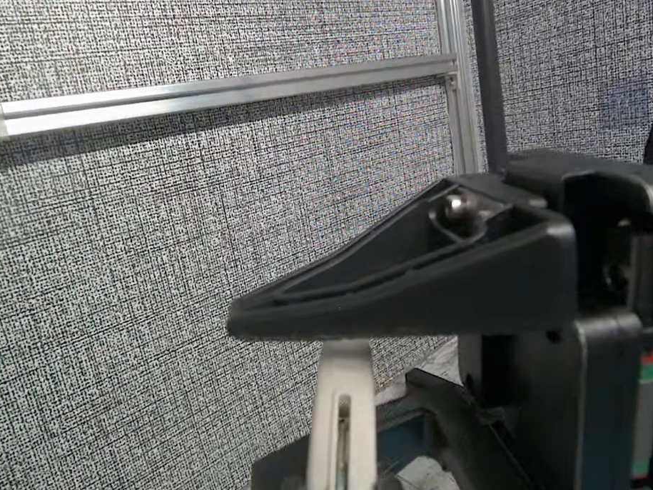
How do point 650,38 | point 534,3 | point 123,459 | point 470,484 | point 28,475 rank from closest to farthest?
point 470,484, point 28,475, point 123,459, point 650,38, point 534,3

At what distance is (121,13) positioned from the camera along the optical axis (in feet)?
1.729

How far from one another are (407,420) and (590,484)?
0.055m

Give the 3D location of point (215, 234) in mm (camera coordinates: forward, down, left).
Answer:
(624, -13, 145)

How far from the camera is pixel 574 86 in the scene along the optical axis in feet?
2.452

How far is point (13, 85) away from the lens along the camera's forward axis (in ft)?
1.547

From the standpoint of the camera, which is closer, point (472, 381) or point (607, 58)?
point (472, 381)

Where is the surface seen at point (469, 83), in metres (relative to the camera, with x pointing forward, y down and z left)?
(0.874, -0.278, -0.263)

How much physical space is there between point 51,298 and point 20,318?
33mm

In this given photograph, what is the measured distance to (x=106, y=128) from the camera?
1.735ft

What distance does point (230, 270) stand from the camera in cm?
64.1

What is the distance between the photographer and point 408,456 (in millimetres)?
151

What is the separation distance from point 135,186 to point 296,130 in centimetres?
24.2

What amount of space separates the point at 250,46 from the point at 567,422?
61.7cm

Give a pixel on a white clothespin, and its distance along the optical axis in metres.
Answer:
[342,424], 0.100 metres

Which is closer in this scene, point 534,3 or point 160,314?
point 160,314

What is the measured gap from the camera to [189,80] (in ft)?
1.915

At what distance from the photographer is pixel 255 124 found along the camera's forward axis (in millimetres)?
646
